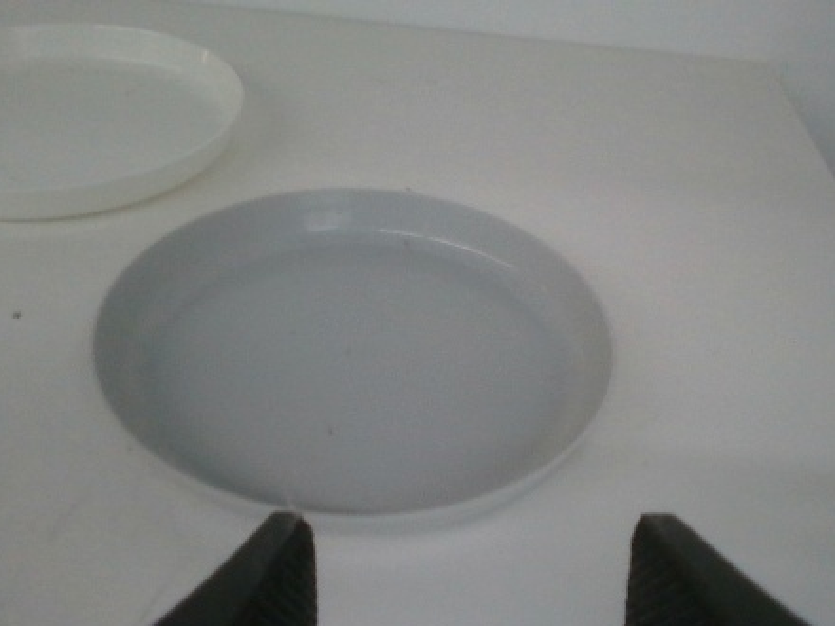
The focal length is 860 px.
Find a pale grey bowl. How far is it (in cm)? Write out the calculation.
Location: (352, 351)
Opposite edges: (93, 352), (612, 352)
Span in pixels = 612 - 93 = 519 px
Actual span ≈ 19.1 cm
Depth = focal length · actual span / span in pixels = 860 · 19.1 / 519 = 31.6 cm
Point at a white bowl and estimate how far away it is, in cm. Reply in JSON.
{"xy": [37, 116], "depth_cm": 44.2}
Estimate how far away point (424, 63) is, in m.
0.539
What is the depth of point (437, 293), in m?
0.361
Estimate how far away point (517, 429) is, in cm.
30.7
